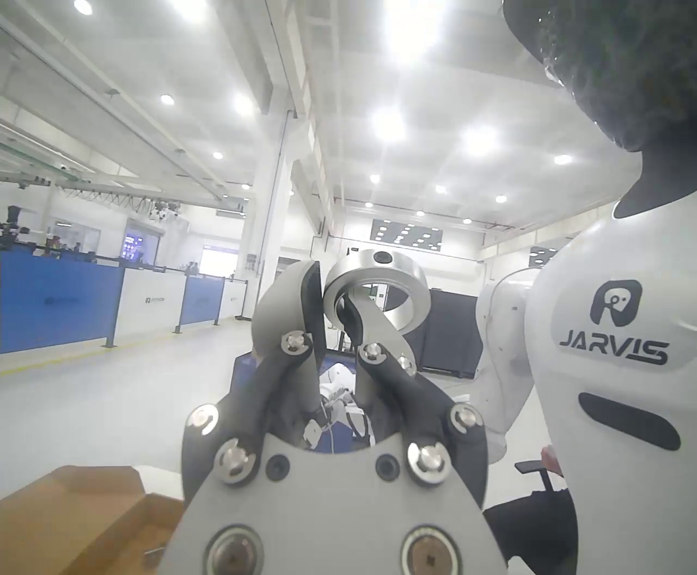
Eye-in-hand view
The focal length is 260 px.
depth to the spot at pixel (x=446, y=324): 13.4 ft
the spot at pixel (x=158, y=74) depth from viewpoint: 12.7 ft
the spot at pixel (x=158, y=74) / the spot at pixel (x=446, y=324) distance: 19.9 ft
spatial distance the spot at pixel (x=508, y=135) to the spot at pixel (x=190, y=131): 20.6 ft
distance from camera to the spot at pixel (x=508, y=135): 15.7 ft
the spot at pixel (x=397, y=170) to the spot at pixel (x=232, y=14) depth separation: 10.1 ft
